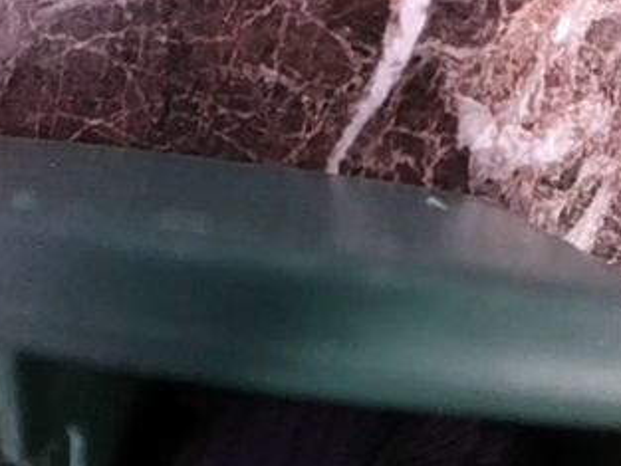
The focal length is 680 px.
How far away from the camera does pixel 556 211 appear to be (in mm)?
105

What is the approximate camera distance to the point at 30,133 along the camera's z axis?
4.16 inches

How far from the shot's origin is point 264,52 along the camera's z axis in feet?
0.333

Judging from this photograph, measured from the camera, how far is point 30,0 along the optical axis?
0.101 m

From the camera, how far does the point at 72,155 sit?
9.6 centimetres

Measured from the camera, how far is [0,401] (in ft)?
0.372

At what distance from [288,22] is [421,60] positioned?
21 millimetres

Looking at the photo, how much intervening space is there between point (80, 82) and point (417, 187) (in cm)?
5.6

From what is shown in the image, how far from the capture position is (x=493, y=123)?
10.2 centimetres

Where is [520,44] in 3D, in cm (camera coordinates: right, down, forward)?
(3.2, -3.0, 9.9)

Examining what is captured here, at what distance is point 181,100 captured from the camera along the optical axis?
10.4 cm

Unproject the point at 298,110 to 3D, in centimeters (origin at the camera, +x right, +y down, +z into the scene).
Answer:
(-0.2, -1.9, 10.3)

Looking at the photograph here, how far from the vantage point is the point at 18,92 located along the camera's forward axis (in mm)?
104

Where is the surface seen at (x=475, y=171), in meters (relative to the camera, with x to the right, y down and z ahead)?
(0.026, -0.010, 0.104)

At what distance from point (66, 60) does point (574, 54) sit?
8.0 cm
